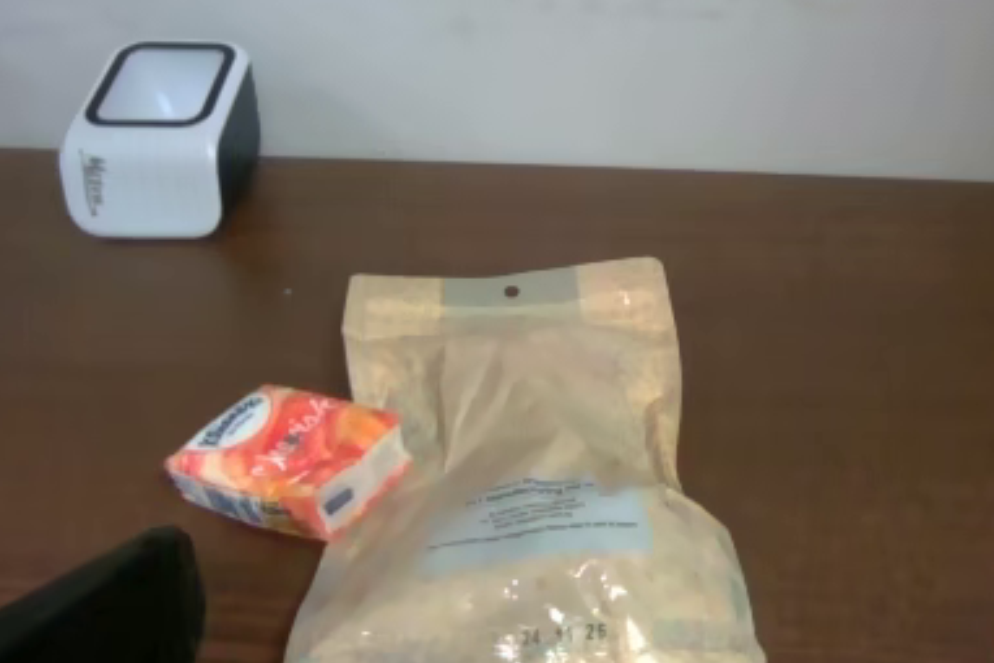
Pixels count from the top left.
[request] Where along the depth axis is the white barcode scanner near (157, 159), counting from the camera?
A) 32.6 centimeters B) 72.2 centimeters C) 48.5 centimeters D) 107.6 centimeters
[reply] C) 48.5 centimeters
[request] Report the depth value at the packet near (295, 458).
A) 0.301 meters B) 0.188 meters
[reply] A) 0.301 meters
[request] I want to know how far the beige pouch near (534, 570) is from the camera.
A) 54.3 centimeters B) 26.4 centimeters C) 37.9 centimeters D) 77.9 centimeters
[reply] B) 26.4 centimeters
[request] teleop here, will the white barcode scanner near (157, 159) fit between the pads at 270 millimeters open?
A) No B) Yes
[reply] B) Yes
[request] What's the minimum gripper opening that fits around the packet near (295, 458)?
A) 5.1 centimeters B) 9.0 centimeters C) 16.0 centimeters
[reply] A) 5.1 centimeters
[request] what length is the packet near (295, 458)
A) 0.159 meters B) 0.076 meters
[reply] B) 0.076 meters
